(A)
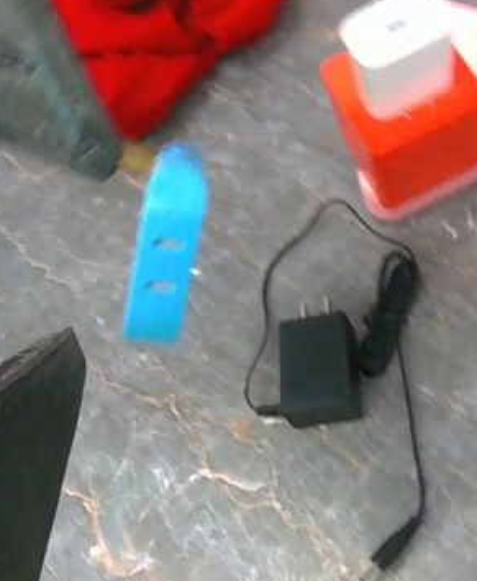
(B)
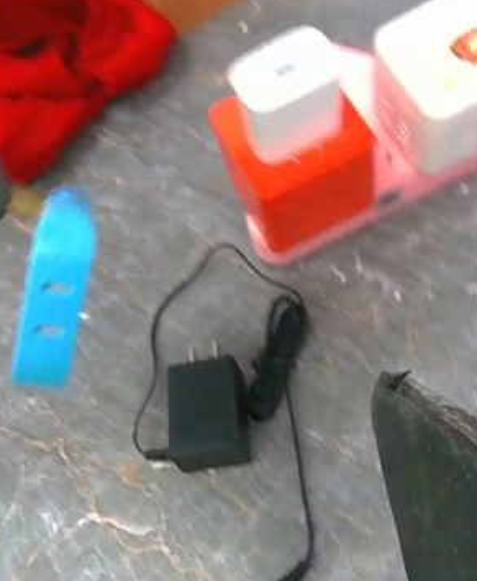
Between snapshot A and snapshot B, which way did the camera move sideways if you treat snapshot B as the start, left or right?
Left
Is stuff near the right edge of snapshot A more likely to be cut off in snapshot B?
No
